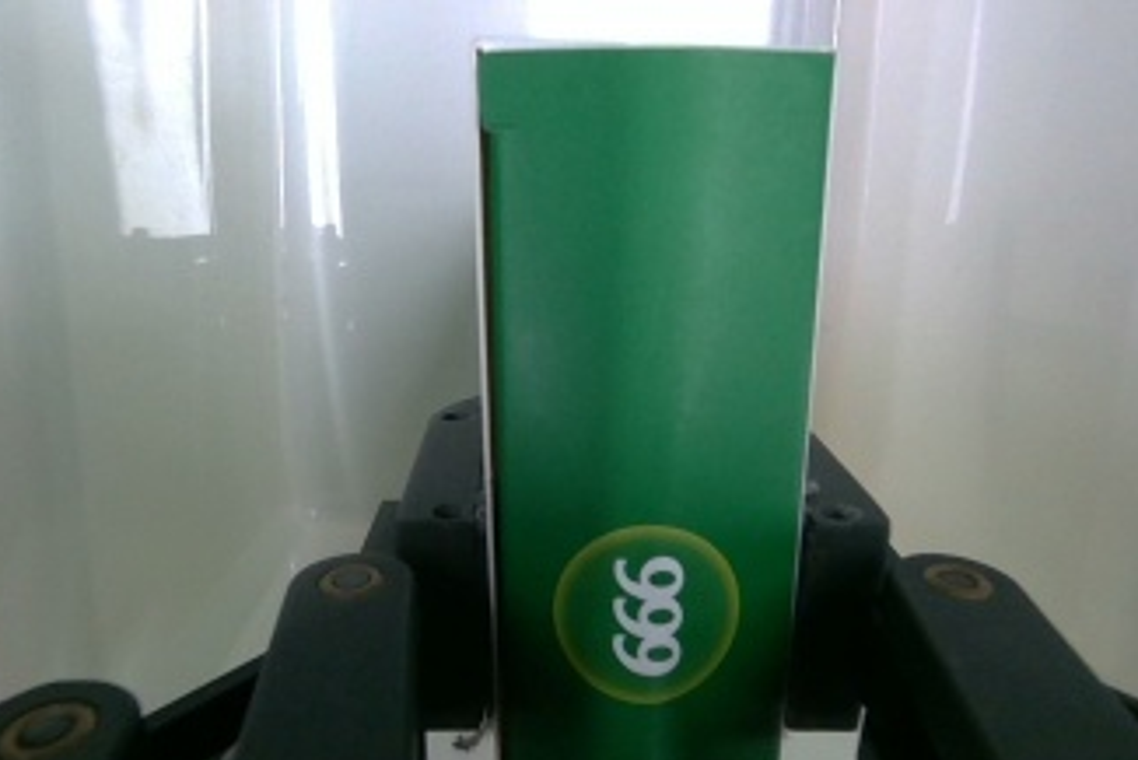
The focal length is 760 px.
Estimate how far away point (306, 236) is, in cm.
20.1
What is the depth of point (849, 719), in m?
0.08
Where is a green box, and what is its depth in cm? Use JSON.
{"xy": [656, 148], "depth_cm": 6.2}
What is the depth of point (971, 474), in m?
0.24
